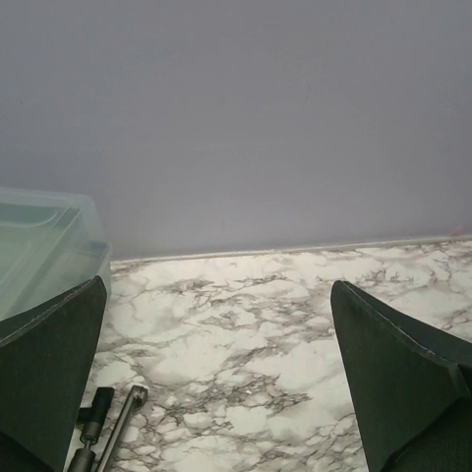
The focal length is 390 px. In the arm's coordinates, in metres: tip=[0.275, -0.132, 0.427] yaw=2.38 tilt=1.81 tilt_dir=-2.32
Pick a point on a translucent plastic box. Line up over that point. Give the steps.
Translucent plastic box: at (3, 250)
Going straight down, the gripper lands: below the picture
Gap right in the picture ≈ -0.265 m
Gap up in the picture ≈ 0.263 m
Picture right, in the arm's axes = (cos(yaw), sin(yaw)) = (cos(2.38), sin(2.38)) = (-0.724, 0.690)
Picture up, in the arm's axes = (-sin(yaw), cos(yaw)) = (-0.690, -0.724)
Move = gap right × picture right + gap up × picture up = -0.265 × (-0.724, 0.690) + 0.263 × (-0.690, -0.724) = (0.010, -0.373) m
Goal = tip + move = (0.275, -0.132) + (0.010, -0.373) = (0.285, -0.505) m
Distance to move = √(0.010² + (-0.373)²) = 0.373 m
Lined up already (within 0.02 m)? 0.373 ≥ 0.02, so no
